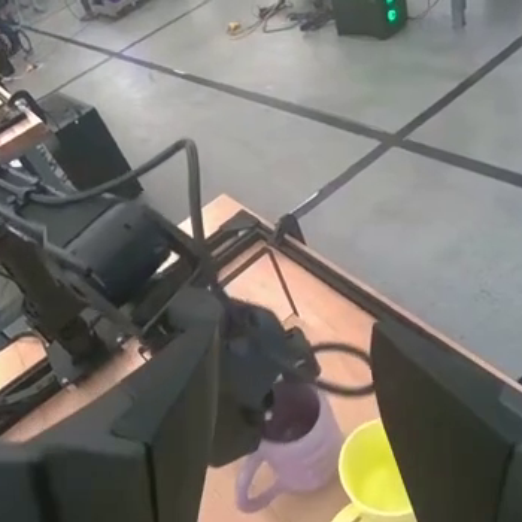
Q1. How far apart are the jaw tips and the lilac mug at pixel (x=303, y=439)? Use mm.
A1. 388 millimetres in a straight line.

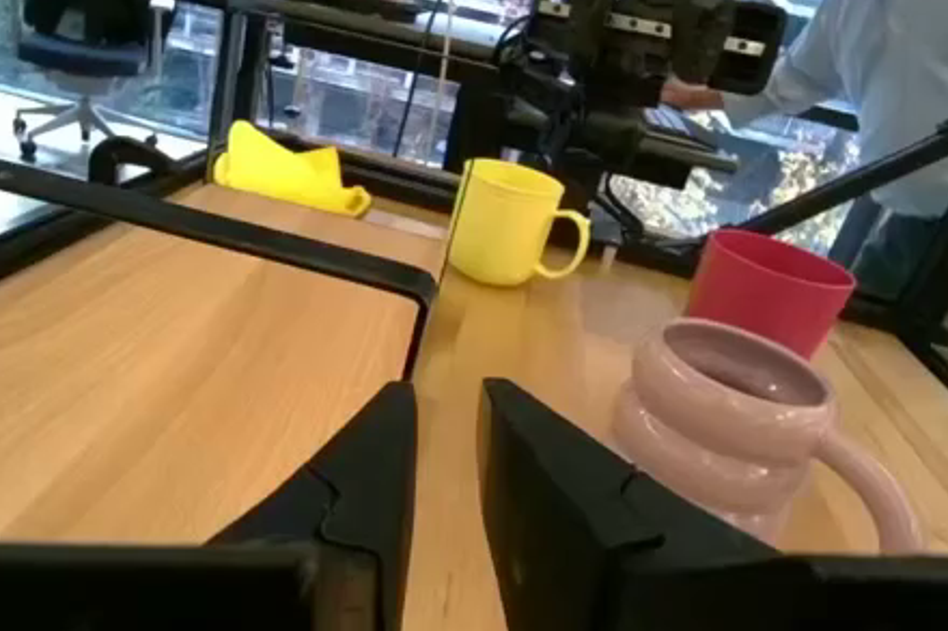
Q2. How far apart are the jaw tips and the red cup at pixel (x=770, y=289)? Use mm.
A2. 317 millimetres in a straight line.

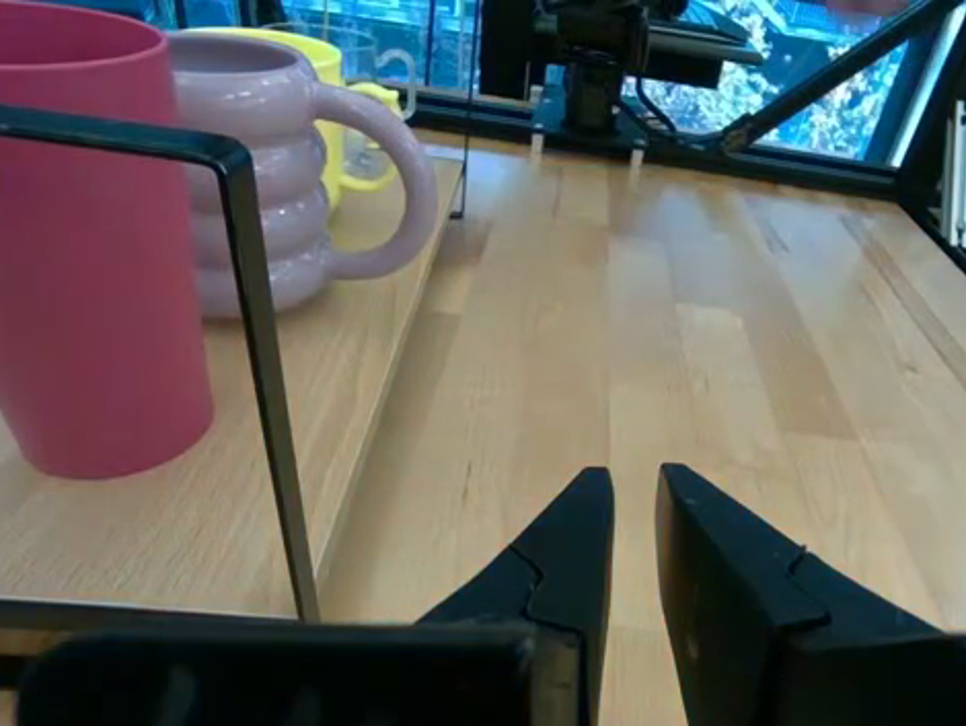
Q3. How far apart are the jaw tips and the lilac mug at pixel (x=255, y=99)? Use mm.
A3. 221 millimetres in a straight line.

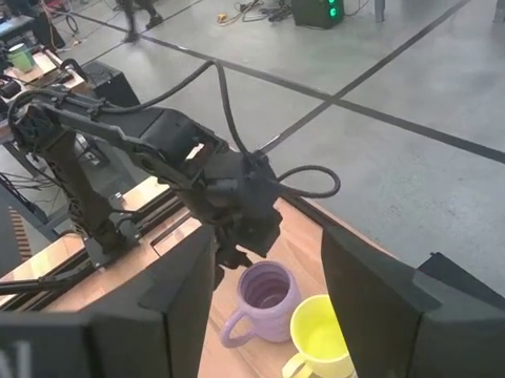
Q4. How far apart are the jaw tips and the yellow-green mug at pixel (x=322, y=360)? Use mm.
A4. 381 millimetres in a straight line.

